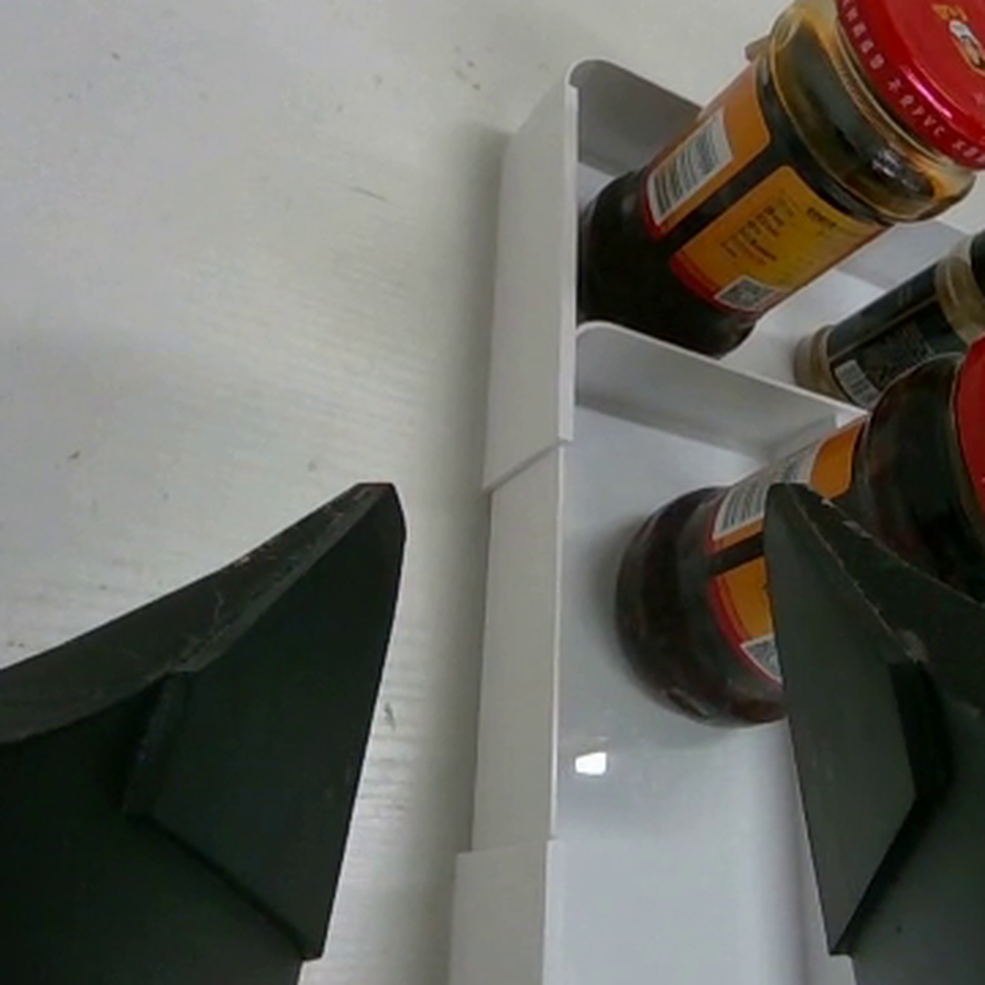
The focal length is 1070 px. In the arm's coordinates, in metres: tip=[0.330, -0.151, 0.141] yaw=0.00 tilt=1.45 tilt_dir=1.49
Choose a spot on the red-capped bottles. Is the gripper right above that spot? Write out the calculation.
Red-capped bottles: at (852, 102)
Going straight down, the gripper lands at: (277, 705)
Offset right in the image ≈ 0.073 m
Offset up in the image ≈ 0.122 m
Image right, in the arm's axes = (cos(yaw), sin(yaw)) = (cos(0.00), sin(0.00)) = (1.000, 0.000)
Image up, in the arm's axes = (-sin(yaw), cos(yaw)) = (0.000, 1.000)
Move = offset right × image right + offset up × image up = 0.073 × (1.000, 0.000) + 0.122 × (0.000, 1.000) = (0.073, 0.122) m
Target = tip + move = (0.330, -0.151) + (0.073, 0.122) = (0.403, -0.029) m
Distance to move = √(0.073² + 0.122²) = 0.142 m
Lined up (within 0.02 m)? 0.142 ≥ 0.02, so no
